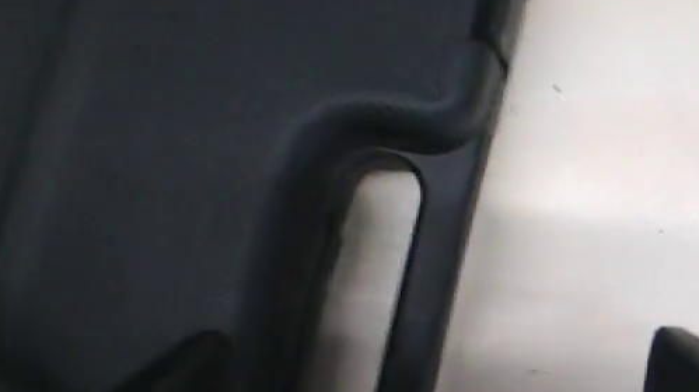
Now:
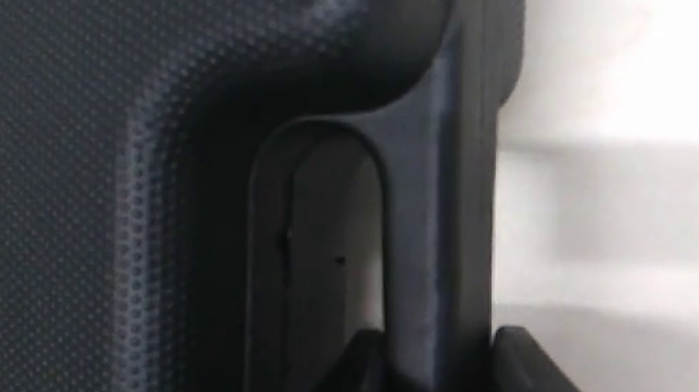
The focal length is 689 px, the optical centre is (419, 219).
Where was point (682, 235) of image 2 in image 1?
hidden
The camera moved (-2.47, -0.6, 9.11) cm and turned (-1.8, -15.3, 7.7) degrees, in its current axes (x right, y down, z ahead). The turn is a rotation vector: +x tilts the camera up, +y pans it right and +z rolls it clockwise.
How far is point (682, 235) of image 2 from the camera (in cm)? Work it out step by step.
Same point in image 1: hidden, so can't triangulate
Estimated depth ≈ 14.3 cm
